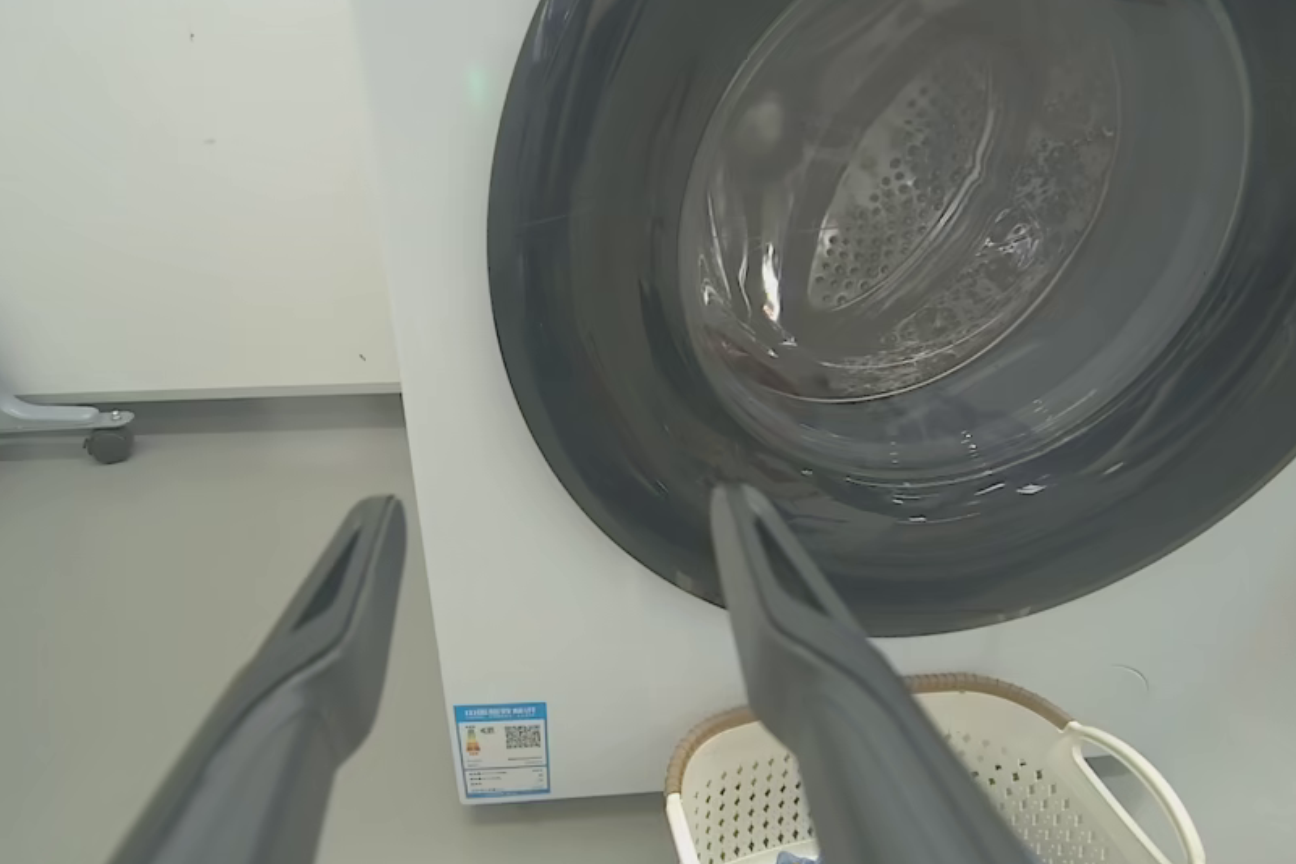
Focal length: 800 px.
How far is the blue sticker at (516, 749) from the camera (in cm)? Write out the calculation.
True span ~ 6.5 cm
Endpoints: (459, 753), (548, 748)
Apparent span = sqrt((548 - 459)**2 + (753 - 748)**2) = 89 px
Depth = focal length * true span / apparent span = 800 * 6.5 / 89 = 58.4 cm
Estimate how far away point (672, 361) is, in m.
0.44
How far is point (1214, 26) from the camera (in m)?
0.36
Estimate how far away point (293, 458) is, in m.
1.09
